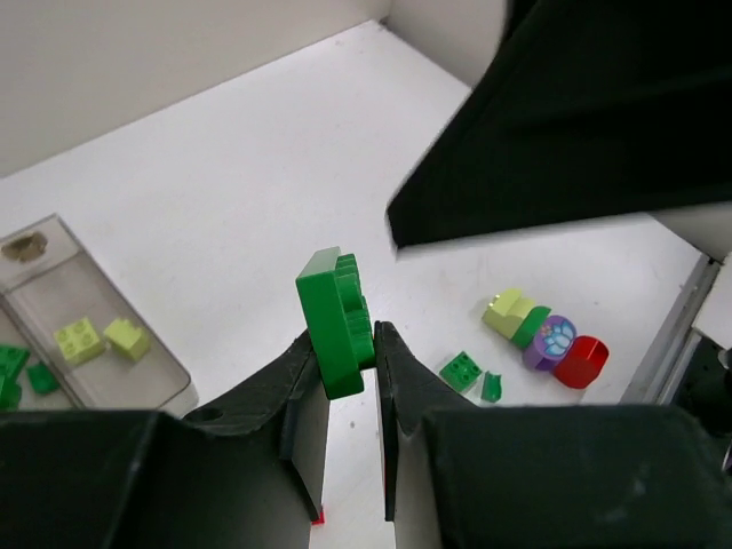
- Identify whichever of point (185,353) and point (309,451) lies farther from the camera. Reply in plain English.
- Measured from the camera, the farther of point (185,353) and point (309,451) is point (185,353).
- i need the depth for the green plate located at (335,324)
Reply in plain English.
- The camera sees the green plate located at (335,324) at a depth of 107 mm.
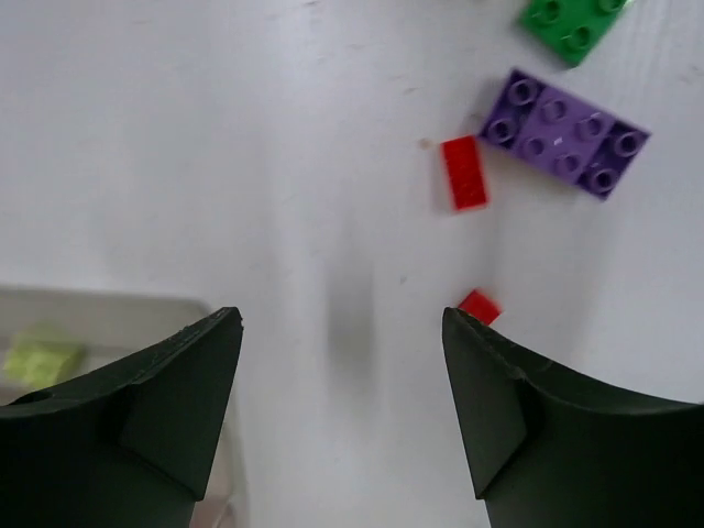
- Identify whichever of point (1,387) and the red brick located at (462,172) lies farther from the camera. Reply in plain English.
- Measured from the camera, the farther of point (1,387) and the red brick located at (462,172) is point (1,387).
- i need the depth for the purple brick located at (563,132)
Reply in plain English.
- The camera sees the purple brick located at (563,132) at a depth of 176 mm.
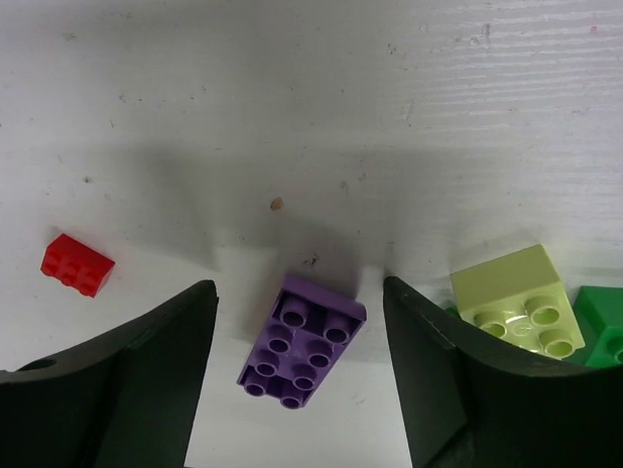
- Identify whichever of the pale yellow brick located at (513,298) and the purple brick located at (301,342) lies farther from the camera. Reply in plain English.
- Measured from the camera, the farther of the pale yellow brick located at (513,298) and the purple brick located at (301,342) is the purple brick.
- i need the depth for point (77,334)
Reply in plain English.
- The camera sees point (77,334) at a depth of 197 mm.
